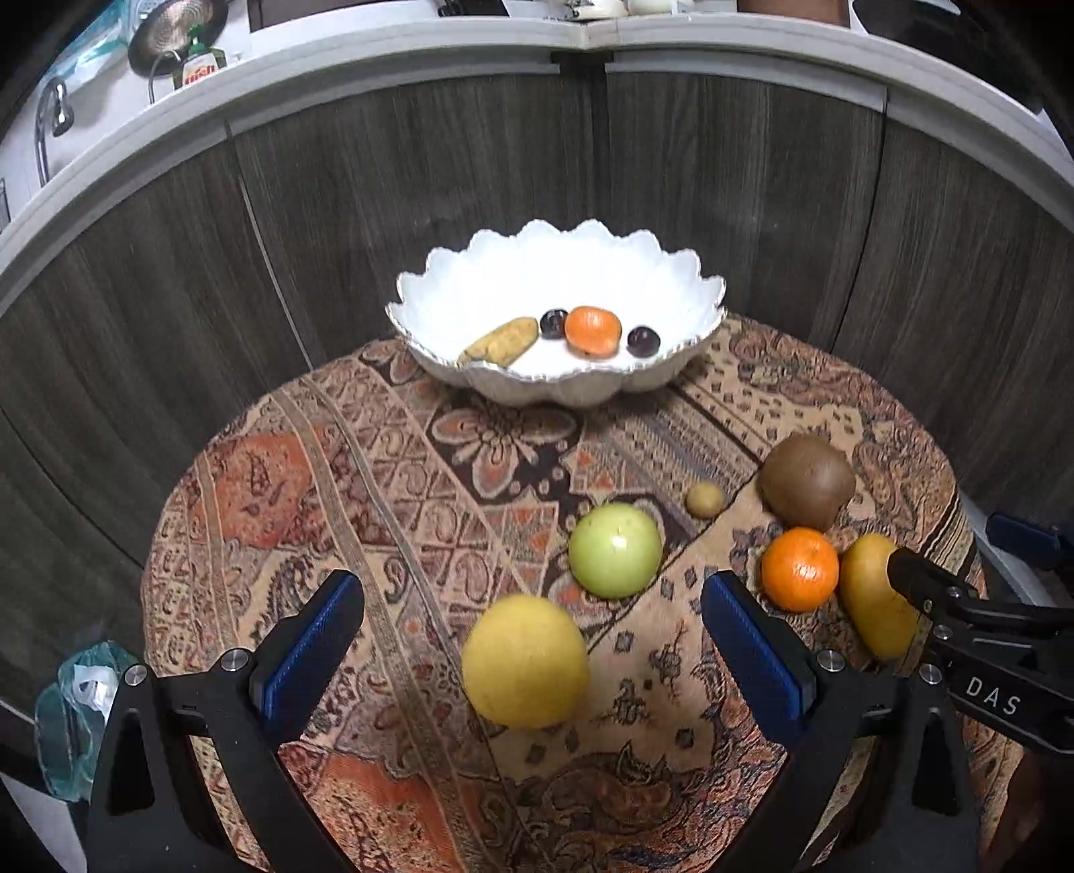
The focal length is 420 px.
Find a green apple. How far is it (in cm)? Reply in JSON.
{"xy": [615, 550], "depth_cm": 18.9}
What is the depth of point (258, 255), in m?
0.32
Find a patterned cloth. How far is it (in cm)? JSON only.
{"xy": [376, 470], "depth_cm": 27.9}
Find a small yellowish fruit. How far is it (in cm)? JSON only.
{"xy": [705, 499], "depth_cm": 22.7}
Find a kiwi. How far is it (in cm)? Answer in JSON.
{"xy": [805, 481], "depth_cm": 20.0}
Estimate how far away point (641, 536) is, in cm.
19.1
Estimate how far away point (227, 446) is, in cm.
30.8
